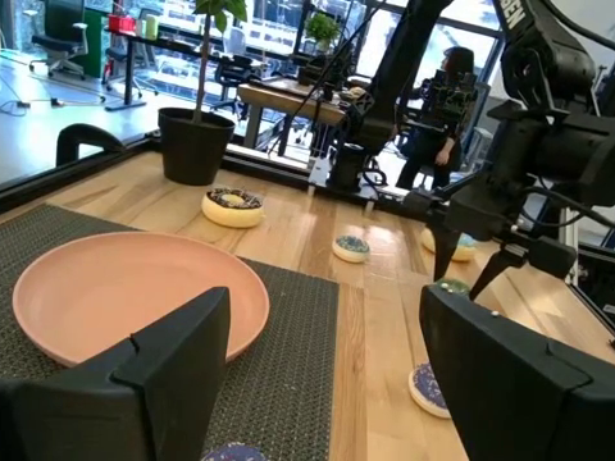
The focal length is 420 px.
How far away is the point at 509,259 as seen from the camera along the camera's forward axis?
440 millimetres

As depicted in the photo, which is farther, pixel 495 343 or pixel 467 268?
pixel 467 268

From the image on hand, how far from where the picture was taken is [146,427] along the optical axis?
0.059m

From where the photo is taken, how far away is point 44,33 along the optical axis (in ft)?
13.663

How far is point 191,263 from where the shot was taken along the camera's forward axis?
41.4 cm

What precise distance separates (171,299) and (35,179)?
27.8 cm

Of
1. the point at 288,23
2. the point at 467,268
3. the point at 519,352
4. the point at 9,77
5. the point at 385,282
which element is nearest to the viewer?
the point at 519,352

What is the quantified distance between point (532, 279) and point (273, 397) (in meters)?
0.492

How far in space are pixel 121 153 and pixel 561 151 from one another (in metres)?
0.604

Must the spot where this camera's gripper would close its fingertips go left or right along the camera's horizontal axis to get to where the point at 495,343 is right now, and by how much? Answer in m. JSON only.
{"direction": "right", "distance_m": 0.028}

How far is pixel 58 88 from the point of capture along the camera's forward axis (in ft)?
13.931

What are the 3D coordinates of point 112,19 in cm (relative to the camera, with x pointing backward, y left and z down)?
(-353.3, 169.8, -183.1)

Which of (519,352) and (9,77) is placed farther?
(9,77)

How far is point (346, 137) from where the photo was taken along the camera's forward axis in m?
0.720

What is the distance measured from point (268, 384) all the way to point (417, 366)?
143mm

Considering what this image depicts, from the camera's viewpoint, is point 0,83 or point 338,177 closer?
point 338,177

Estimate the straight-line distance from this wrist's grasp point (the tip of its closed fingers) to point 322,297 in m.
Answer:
0.334

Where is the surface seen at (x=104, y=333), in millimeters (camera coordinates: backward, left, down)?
(-302, 152, 77)

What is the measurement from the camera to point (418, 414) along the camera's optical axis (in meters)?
0.320

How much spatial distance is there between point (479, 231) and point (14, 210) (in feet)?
1.610

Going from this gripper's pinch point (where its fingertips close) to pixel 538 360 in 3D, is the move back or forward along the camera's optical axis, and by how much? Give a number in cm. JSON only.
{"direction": "back", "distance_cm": 4.2}

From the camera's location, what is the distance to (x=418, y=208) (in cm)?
48.8

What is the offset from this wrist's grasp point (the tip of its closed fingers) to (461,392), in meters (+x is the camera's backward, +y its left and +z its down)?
(0.024, -0.026, 0.013)

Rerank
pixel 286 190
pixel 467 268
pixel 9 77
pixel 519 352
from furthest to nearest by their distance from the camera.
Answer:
pixel 9 77 > pixel 286 190 > pixel 467 268 > pixel 519 352

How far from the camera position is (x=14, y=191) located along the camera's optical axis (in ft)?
1.476

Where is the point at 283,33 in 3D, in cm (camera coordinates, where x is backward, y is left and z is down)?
(-334.1, 19.3, -158.2)

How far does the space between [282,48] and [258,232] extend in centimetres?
318.3
